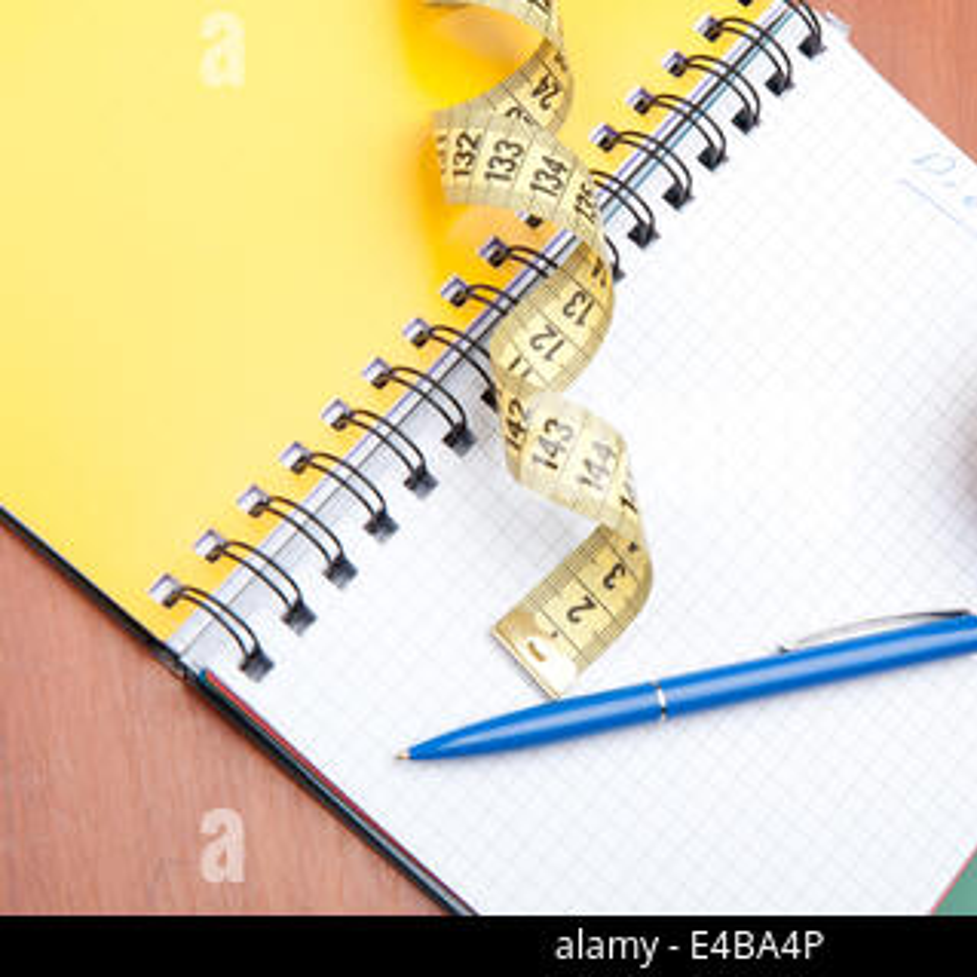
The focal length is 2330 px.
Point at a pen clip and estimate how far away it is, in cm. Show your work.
Position in the image: (871, 629)
Edge pixels: (782, 647), (969, 611)
Size in pixels = √((969 − 782)² + (647 − 611)²) = 190 px
Physical size ≈ 4.4 cm
Depth = focal length × physical size ÷ size in pixels = 2330 × 4.4 ÷ 190 = 54.0 cm
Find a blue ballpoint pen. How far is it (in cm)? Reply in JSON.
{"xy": [730, 681], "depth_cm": 53.0}
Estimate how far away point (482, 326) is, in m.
0.542
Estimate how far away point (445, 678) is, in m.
0.525
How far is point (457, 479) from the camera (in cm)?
53.5
